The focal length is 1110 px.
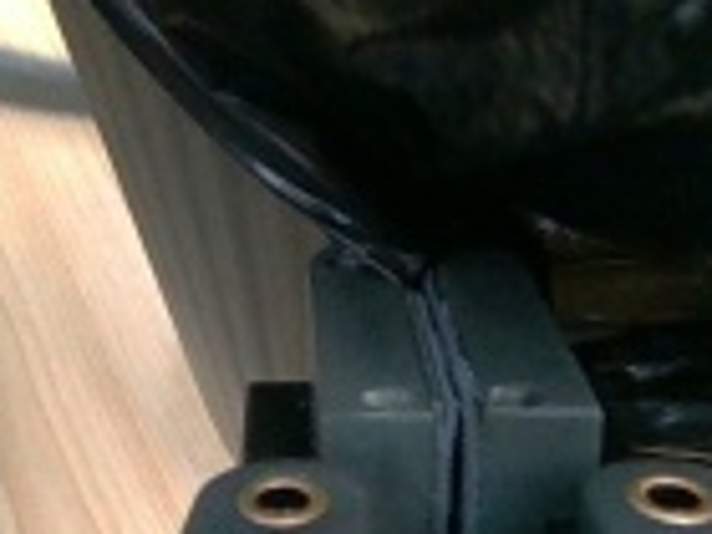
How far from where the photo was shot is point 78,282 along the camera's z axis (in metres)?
0.338

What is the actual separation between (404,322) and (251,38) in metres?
0.026

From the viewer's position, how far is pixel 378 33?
8.2 cm

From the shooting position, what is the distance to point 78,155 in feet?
1.185

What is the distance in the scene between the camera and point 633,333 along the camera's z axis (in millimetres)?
119

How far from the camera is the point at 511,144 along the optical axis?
0.088 meters

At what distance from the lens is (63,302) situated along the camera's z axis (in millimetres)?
334

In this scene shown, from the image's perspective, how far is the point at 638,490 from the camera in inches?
2.99

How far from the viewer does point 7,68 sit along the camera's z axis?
373 millimetres

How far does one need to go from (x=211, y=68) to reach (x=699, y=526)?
5.1 centimetres

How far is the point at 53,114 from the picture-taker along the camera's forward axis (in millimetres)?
368

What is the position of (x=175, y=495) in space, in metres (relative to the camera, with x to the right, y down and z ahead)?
(-0.050, 0.064, 0.306)

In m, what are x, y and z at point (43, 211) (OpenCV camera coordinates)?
(-0.100, -0.018, 0.350)

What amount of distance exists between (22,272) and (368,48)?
0.277 metres

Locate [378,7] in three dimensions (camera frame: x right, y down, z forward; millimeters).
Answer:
(2, -19, 81)

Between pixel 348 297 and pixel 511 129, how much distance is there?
2.1 centimetres

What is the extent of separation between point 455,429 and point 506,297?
0.051ft
